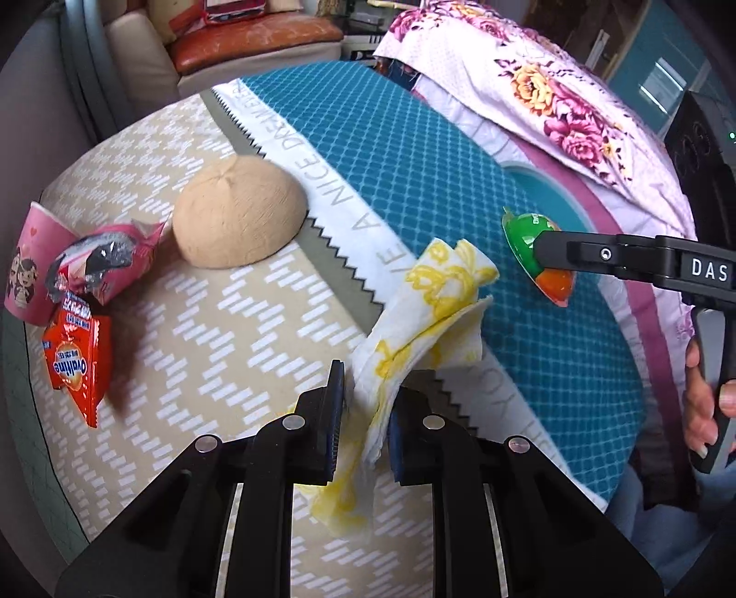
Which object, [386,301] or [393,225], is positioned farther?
[393,225]

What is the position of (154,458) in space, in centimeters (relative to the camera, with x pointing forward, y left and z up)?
(11.6, 12.3, -9.6)

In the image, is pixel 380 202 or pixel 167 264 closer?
pixel 167 264

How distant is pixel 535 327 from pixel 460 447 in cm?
15.9

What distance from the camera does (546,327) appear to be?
18.5 centimetres

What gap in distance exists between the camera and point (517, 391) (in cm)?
16.3

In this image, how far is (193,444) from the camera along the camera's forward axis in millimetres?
62

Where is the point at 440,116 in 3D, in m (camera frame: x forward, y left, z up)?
(0.276, -0.096, 0.219)

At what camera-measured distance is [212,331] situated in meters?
0.15

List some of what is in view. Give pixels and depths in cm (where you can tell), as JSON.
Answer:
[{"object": "red Ovaltine sachet", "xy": [78, 364]}, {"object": "floral blanket", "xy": [552, 92], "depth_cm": 32.6}, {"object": "pink crumpled wrapper", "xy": [106, 262]}, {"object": "pink paper cup", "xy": [30, 267]}, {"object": "tan half coconut shell", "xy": [239, 212], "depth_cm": 15.6}]

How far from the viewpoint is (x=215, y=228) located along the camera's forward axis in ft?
0.50

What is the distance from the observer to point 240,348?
153 mm

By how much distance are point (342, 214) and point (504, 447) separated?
0.586ft

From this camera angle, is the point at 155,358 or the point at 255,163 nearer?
the point at 155,358

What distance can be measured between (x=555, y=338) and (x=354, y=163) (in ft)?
0.73

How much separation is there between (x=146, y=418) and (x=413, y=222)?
0.23 metres

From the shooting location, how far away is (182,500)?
0.04 meters

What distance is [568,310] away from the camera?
0.641ft
